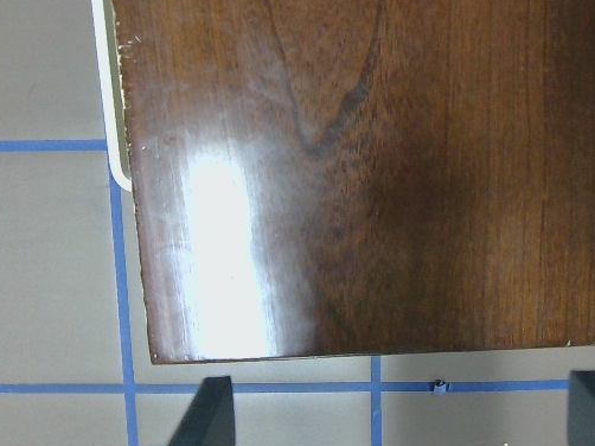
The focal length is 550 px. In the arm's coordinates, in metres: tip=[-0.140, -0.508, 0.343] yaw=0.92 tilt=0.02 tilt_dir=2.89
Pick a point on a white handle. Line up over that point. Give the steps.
White handle: at (98, 44)
Going straight down, the gripper lands at: (380, 268)
Error right in the image ≈ -0.236 m
Error up in the image ≈ 0.157 m
Image right, in the arm's axes = (cos(yaw), sin(yaw)) = (cos(0.92), sin(0.92)) = (0.606, 0.796)
Image up, in the arm's axes = (-sin(yaw), cos(yaw)) = (-0.796, 0.606)
Move = error right * image right + error up * image up = -0.236 * (0.606, 0.796) + 0.157 * (-0.796, 0.606) = (-0.268, -0.093) m
Target = tip + move = (-0.140, -0.508) + (-0.268, -0.093) = (-0.408, -0.601) m
Length of the move = sqrt((-0.268)^2 + (-0.093)^2) = 0.284 m
Lined up already (within 0.02 m)? 0.284 >= 0.02, so no
